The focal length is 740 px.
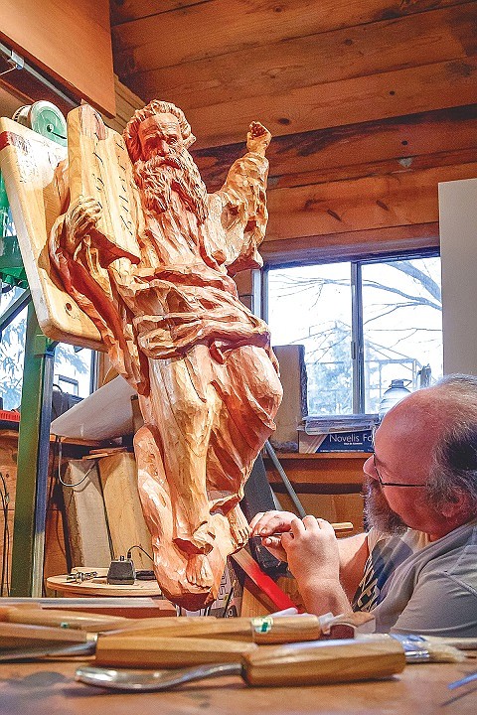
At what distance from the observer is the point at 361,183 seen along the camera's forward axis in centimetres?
290

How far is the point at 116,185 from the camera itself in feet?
4.25

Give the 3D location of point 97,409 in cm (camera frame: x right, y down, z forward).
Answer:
(-46, 17, 241)

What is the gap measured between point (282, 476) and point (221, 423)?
5.12ft

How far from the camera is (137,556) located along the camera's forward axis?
237 cm

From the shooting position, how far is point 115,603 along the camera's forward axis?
1.11 metres

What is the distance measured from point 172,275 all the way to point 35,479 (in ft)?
1.36

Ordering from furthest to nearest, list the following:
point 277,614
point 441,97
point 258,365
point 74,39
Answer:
point 441,97
point 74,39
point 258,365
point 277,614

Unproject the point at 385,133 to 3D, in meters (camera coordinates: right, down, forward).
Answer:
(0.55, -0.85, 2.81)

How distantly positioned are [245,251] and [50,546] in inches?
54.8

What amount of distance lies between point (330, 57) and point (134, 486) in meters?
1.62

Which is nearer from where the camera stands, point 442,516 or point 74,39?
point 442,516

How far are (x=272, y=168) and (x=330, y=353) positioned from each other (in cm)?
78

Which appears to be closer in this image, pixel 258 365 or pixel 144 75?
pixel 258 365

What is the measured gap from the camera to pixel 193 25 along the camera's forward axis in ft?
8.50

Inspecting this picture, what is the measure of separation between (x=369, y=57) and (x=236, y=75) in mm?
477

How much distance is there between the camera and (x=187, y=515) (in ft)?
3.53

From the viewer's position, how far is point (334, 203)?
2922 millimetres

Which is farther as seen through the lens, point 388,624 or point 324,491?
point 324,491

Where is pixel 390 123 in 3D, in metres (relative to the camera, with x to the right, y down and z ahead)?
(0.57, -0.88, 2.80)

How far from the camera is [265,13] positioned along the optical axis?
8.23 ft

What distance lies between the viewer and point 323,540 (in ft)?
3.83

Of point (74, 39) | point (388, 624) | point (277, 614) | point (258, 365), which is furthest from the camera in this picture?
point (74, 39)
